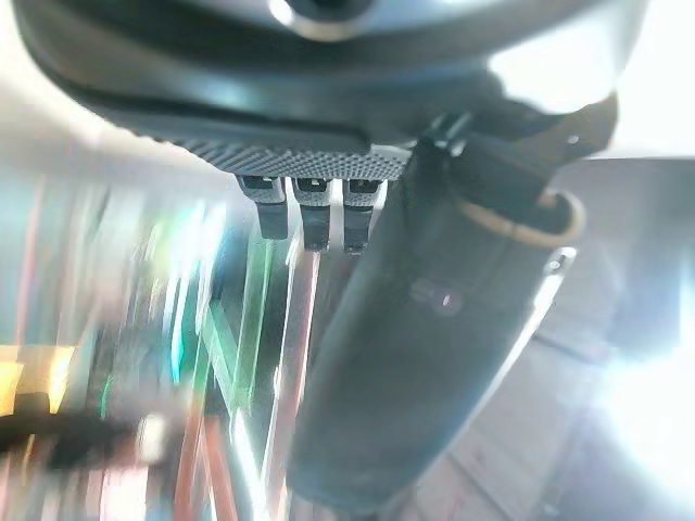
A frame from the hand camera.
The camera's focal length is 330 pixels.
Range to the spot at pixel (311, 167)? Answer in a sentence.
That's 3.1 inches.
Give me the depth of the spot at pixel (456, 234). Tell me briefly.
About 2.1 inches from the camera.
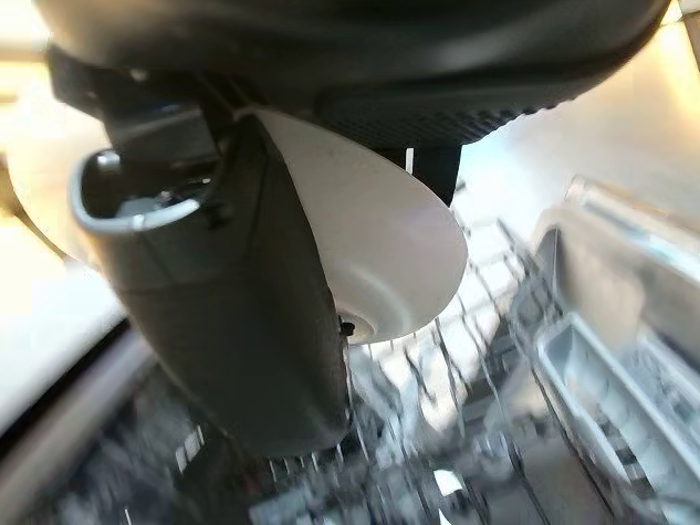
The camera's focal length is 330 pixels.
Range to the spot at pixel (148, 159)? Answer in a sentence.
That's 2.0 inches.
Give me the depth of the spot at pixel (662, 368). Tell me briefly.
About 9.3 inches from the camera.
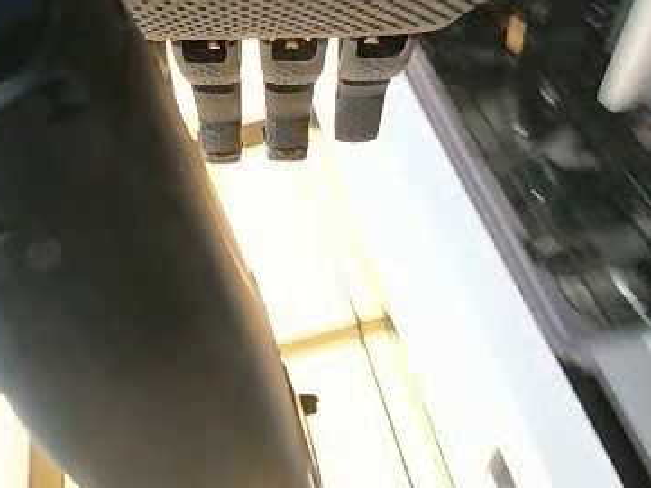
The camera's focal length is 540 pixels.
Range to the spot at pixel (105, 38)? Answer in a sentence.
That's 1.9 inches.
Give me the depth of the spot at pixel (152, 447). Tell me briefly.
About 2.8 inches from the camera.
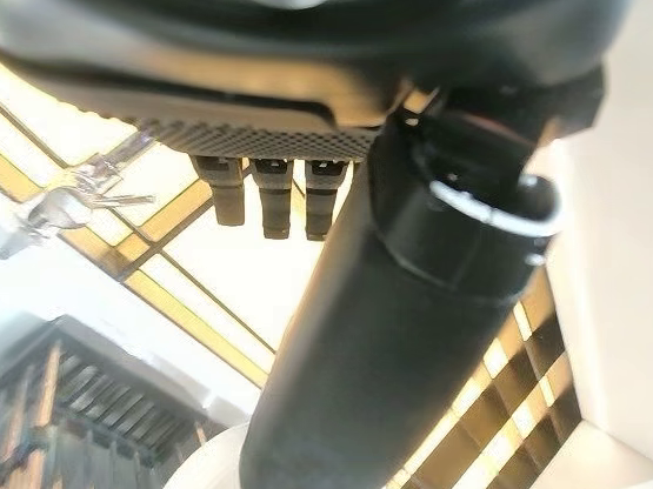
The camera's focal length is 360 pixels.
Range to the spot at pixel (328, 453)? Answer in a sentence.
That's 3.0 inches.
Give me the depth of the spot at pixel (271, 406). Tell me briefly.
About 3.2 inches from the camera.
